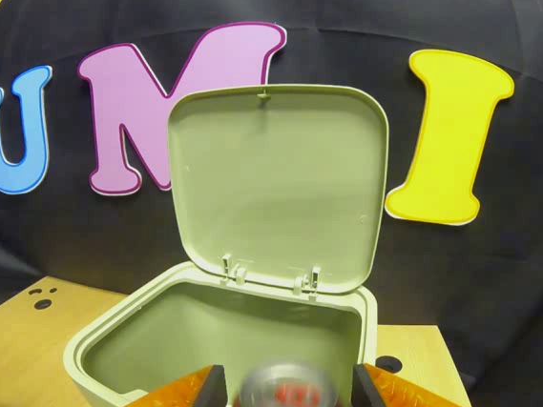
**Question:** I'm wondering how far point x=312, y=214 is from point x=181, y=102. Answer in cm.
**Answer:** 16.2 centimeters

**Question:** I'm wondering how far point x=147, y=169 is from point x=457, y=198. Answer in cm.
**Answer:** 48.6 centimeters

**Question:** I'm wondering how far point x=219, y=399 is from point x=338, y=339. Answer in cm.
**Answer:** 19.7 centimeters

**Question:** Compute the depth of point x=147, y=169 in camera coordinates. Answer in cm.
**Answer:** 46.6 centimeters

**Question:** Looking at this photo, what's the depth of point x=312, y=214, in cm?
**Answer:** 24.9 centimeters

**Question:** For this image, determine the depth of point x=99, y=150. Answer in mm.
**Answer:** 464 millimeters

